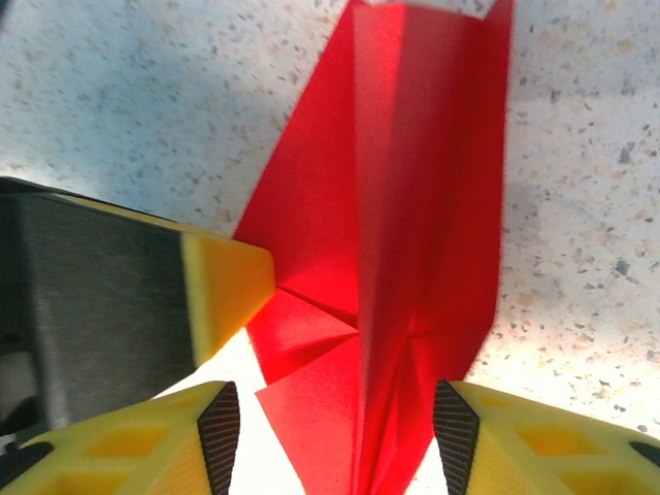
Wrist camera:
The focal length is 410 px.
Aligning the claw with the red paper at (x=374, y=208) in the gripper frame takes 1.2 centimetres right and 2.8 centimetres up.
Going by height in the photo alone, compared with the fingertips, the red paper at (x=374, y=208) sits higher.
